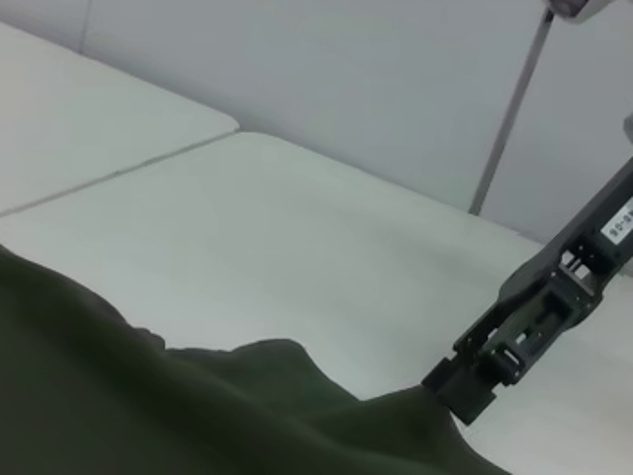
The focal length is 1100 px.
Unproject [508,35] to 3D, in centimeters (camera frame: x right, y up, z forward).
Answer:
(13.9, 14.7, 81.5)

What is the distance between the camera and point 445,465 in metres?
0.489

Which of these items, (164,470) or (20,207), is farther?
(20,207)

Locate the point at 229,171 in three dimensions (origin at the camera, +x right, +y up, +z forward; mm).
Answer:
(-62, 47, 784)

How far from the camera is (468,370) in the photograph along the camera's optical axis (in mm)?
511

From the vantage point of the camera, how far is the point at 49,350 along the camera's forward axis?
477 mm

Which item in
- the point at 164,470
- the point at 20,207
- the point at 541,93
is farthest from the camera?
the point at 541,93

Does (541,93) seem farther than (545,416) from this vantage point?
Yes

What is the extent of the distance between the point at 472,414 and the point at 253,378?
0.333ft

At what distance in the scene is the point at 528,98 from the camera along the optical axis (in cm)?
82.3

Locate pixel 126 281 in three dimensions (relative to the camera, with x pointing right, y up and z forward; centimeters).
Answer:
(-10.0, -2.3, 57.3)

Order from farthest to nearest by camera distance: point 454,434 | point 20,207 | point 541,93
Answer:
1. point 541,93
2. point 20,207
3. point 454,434

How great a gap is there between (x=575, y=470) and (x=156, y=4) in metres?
0.540

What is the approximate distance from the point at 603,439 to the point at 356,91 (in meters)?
0.380

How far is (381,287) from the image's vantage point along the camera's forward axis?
0.670 m

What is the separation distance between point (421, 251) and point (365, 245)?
4.6cm

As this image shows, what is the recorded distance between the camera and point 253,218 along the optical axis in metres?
0.712

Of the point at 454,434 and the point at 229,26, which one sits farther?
the point at 229,26

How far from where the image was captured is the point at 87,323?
0.487m

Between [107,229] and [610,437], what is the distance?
0.292 m

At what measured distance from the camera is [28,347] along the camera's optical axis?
0.475 meters

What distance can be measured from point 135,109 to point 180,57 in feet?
0.278

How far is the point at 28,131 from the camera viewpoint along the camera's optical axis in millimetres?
731
